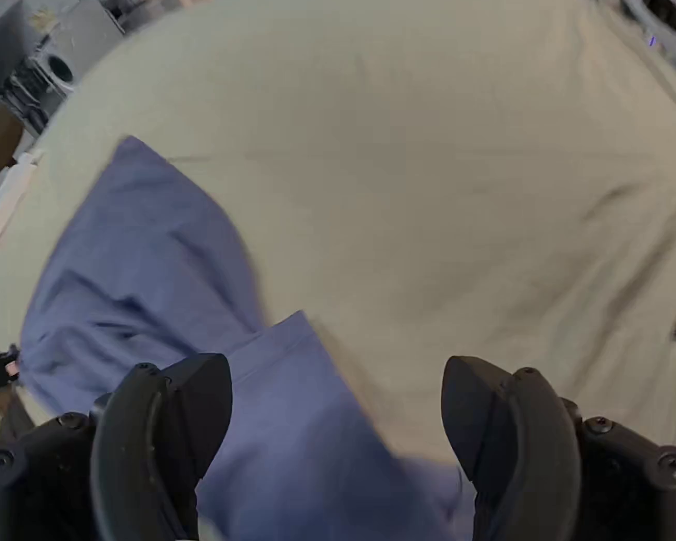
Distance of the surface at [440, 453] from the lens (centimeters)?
15.0 centimeters
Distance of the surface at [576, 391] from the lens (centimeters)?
13.8 centimeters
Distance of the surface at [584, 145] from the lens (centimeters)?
18.5 centimeters
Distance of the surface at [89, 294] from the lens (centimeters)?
23.7 centimeters
